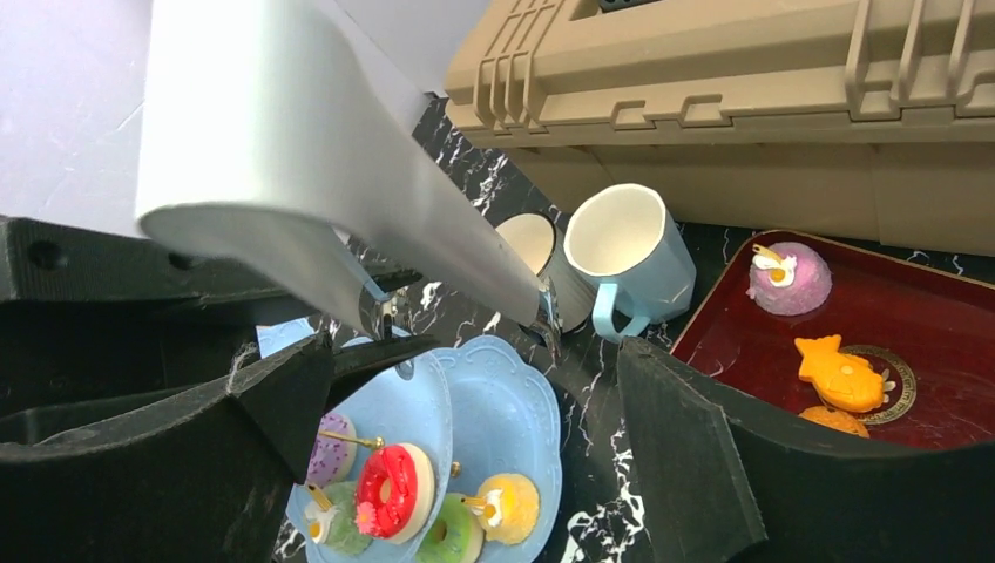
To bring the purple cake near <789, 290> within the gripper's grasp, should the gripper travel toward the camera image's right side?
=> Yes
A crop window starts centred on the image; to bring it closer to the red tray near <909, 313>, should it slide right or left?
=> Right
If I crop the image to keep only what lies right of the gripper, will the purple cake still be in the crop?
=> Yes
After spinning the image a half circle, would the red tray near <909, 313> lie left or right of centre?
=> Left
